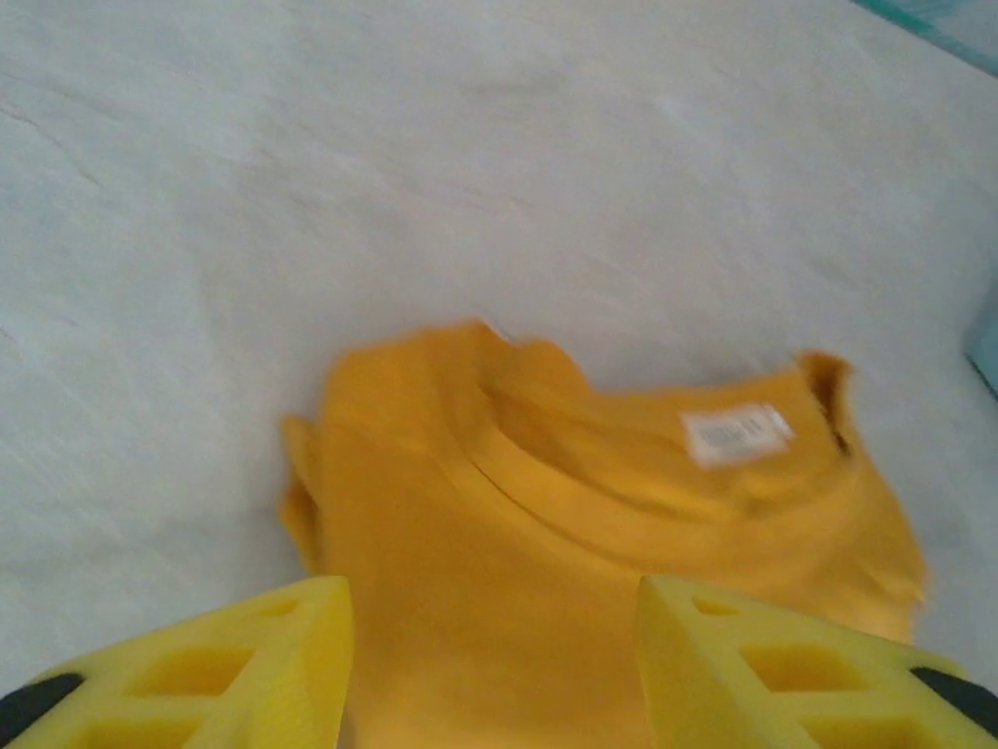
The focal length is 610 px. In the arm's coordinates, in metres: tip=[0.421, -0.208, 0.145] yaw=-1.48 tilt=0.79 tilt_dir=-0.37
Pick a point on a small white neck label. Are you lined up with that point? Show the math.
Small white neck label: at (736, 436)
Where the gripper would land if it went straight down: (365, 569)
Gap right in the picture ≈ 0.125 m
Gap up in the picture ≈ 0.042 m
Picture right, in the arm's axes = (cos(yaw), sin(yaw)) = (cos(-1.48), sin(-1.48)) = (0.091, -0.996)
Picture up, in the arm's axes = (-sin(yaw), cos(yaw)) = (0.996, 0.091)
Move = gap right × picture right + gap up × picture up = 0.125 × (0.091, -0.996) + 0.042 × (0.996, 0.091) = (0.053, -0.121) m
Target = tip + move = (0.421, -0.208) + (0.053, -0.121) = (0.474, -0.329) m
Distance to move = √(0.053² + (-0.121)²) = 0.132 m
Lined up (within 0.02 m)? 0.132 ≥ 0.02, so no
